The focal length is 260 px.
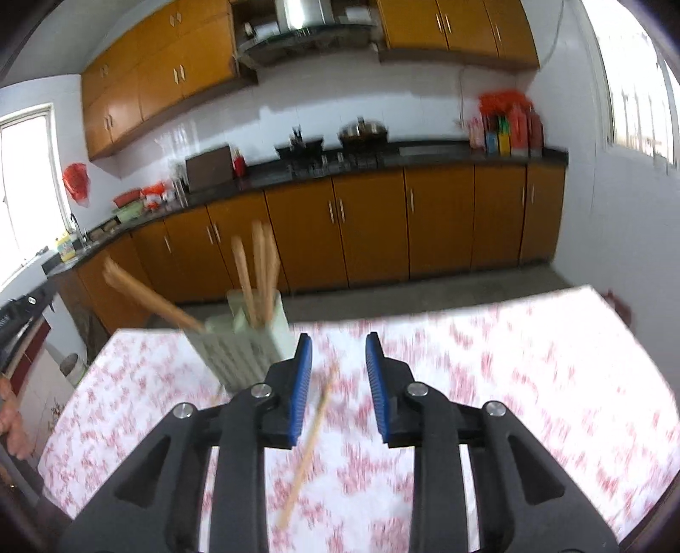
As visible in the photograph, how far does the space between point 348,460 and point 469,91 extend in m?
2.16

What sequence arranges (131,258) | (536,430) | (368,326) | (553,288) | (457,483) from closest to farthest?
(457,483) < (536,430) < (368,326) < (553,288) < (131,258)

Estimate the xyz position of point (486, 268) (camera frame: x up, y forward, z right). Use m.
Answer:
(0.065, 1.565, 0.997)

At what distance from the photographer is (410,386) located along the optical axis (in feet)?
0.26

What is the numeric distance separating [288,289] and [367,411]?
54.38 inches

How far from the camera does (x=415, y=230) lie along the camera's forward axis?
1.40 m

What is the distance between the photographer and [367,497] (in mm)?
203

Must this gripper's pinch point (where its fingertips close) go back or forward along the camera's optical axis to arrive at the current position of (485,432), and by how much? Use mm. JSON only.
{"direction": "back", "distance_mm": 71}

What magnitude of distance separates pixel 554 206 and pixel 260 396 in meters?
1.92

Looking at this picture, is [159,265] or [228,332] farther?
[159,265]

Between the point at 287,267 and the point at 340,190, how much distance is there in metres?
0.56

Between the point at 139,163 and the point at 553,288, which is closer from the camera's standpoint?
the point at 553,288

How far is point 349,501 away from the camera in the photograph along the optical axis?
20.1 cm

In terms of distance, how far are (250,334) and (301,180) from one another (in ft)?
3.82

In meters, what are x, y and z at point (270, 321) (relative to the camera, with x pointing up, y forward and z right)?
(-0.045, 0.262, -0.071)

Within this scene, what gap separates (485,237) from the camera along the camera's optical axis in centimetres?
138.8

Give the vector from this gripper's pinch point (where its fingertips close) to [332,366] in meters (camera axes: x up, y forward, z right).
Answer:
(-0.098, 0.250, -0.011)

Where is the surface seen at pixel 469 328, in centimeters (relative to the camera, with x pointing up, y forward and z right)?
(-8.6, 39.9, 22.2)

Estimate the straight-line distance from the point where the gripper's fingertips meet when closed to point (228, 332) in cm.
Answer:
18.7

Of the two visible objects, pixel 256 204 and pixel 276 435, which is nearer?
pixel 276 435

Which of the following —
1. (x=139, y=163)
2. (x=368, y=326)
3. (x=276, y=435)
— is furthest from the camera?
(x=139, y=163)

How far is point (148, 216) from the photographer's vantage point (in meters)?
1.47

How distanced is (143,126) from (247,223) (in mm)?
1287

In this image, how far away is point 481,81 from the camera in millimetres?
1313

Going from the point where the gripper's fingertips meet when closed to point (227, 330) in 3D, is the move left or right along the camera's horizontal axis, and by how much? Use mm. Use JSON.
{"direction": "left", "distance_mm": 125}

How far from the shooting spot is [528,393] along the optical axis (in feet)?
0.86

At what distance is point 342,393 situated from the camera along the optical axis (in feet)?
1.10
